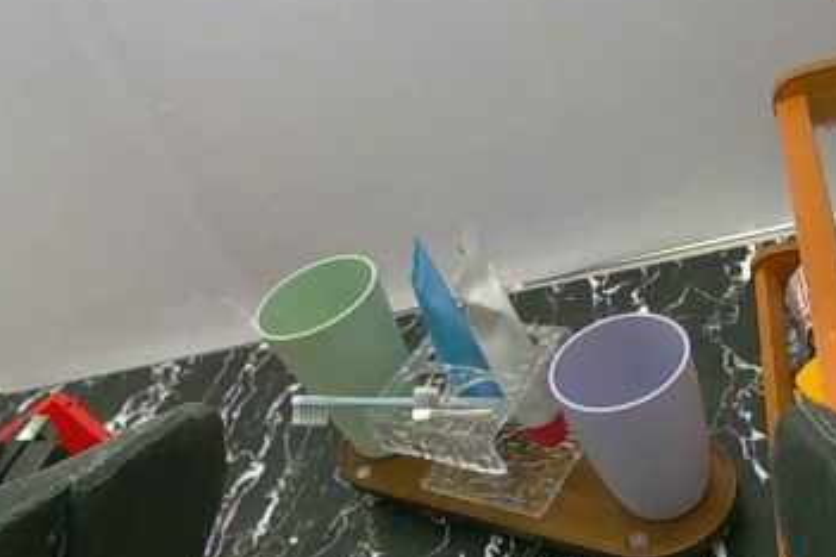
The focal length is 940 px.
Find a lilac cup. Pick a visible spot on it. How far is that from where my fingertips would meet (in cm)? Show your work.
Where the fingertips would meet: at (496, 422), depth: about 14.9 cm
Lilac cup: at (629, 412), depth: about 47.7 cm
Ahead = object depth - fingertip depth = 47.7 - 14.9 = 32.8 cm
Right of the fingertips: about 5.0 cm
Down from the fingertips: about 3.2 cm
Total distance = sqrt(ahead^2 + right^2 + down^2) = sqrt(32.8^2 + 5.0^2 + 3.2^2) = 33.3 cm
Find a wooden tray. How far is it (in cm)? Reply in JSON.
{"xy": [637, 529], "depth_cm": 54.4}
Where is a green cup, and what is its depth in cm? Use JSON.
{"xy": [334, 334], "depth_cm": 59.0}
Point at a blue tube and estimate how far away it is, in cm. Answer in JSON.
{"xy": [444, 310], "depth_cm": 58.6}
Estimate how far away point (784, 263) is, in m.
0.686
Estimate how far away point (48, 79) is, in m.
0.801
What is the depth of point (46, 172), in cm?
85.9
